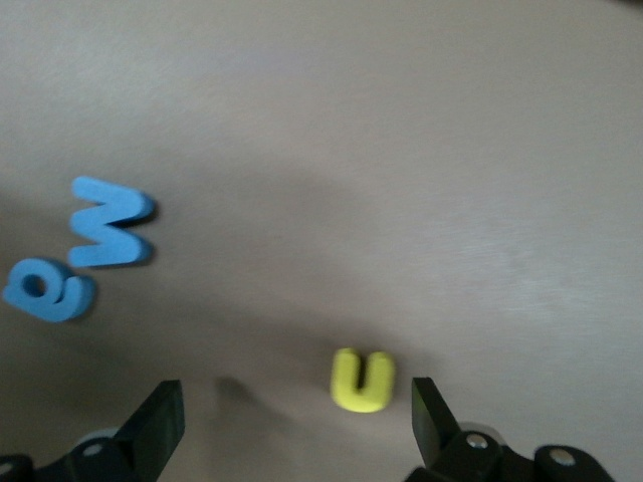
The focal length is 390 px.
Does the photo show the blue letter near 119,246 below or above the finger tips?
Above
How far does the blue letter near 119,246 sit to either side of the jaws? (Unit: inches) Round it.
Left by 3 inches
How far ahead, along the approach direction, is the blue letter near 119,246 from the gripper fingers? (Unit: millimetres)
Roughly 6 millimetres
